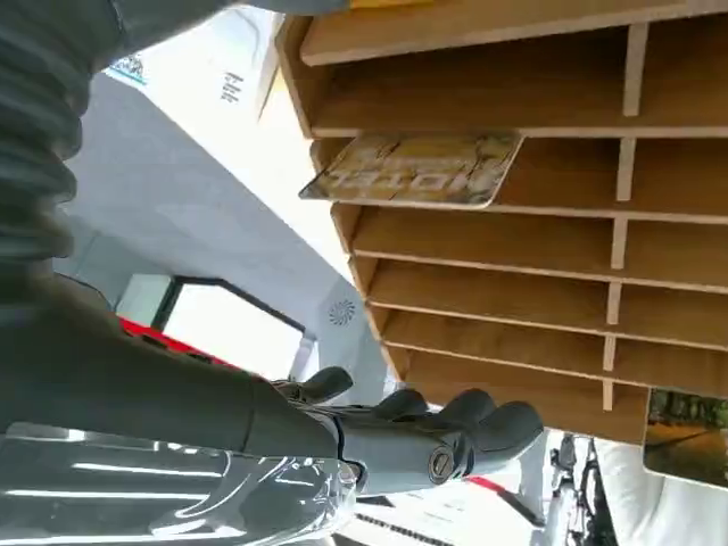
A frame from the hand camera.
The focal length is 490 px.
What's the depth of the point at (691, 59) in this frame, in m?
0.121 metres
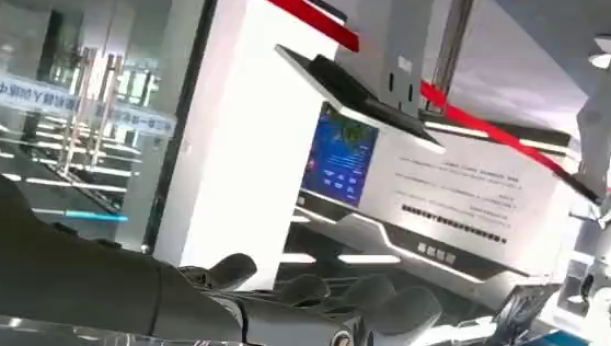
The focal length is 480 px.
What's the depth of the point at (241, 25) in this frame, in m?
3.145 metres
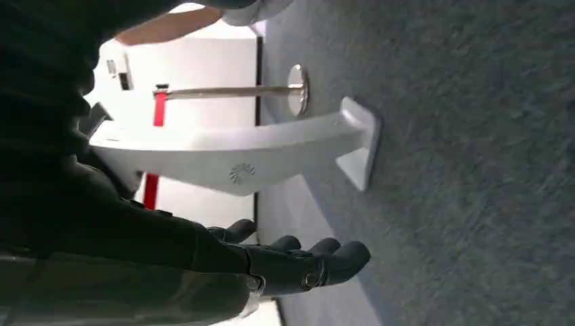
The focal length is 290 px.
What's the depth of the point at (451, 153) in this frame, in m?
0.744 metres
